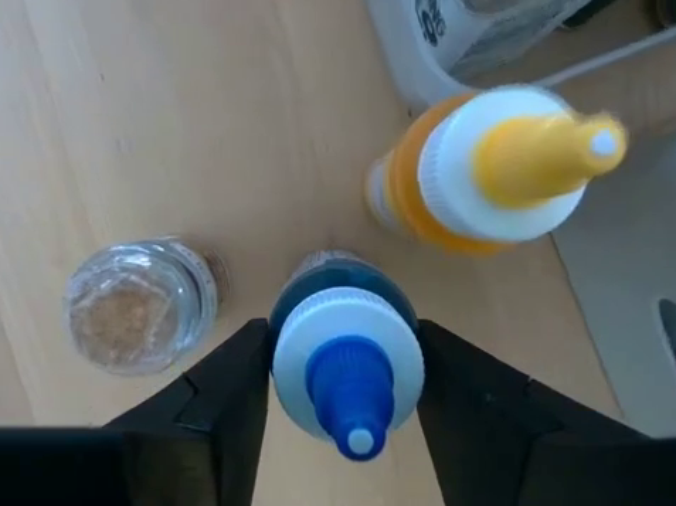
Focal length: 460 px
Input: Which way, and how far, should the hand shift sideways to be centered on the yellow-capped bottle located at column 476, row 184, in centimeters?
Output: right by 2.1cm
